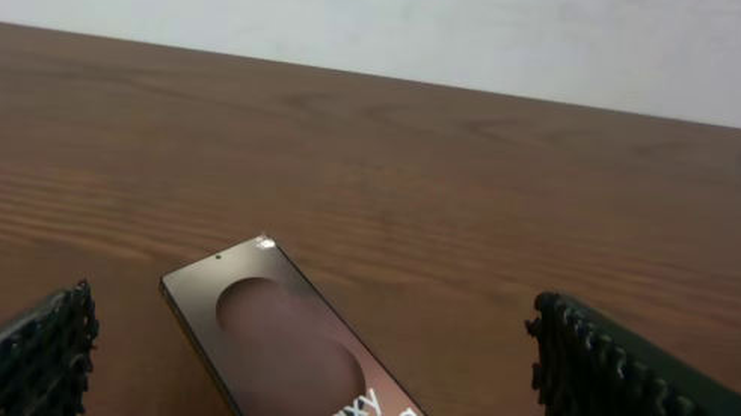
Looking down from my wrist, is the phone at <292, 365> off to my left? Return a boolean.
True
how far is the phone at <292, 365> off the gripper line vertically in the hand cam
14.5 centimetres down
